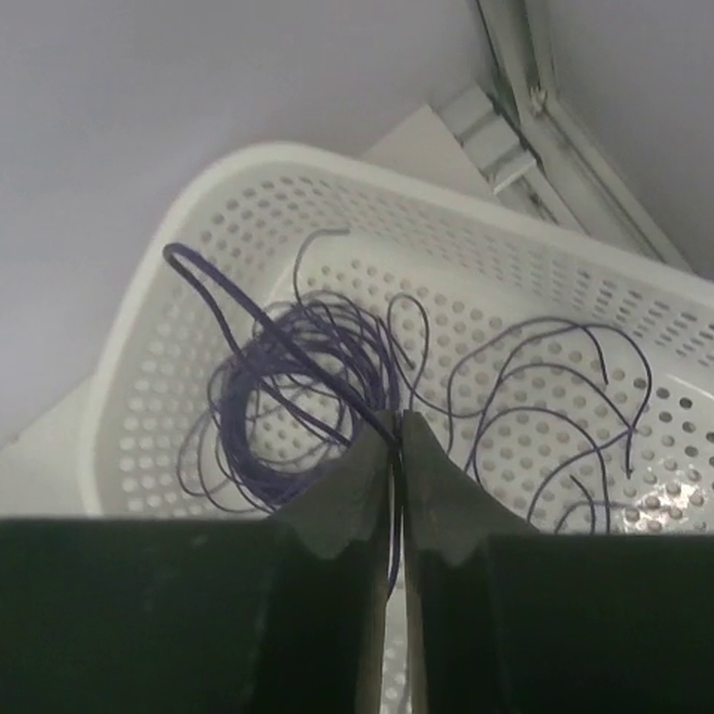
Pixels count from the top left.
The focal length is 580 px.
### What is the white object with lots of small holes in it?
A plastic basket

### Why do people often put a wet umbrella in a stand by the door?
So that it can drip there instead of wetting the floor around the home.

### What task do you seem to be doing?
I seem to be picking up or putting down a purple cord at a basket.

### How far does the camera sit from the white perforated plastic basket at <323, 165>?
0.30 meters

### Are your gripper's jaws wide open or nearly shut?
They are nearly shut.

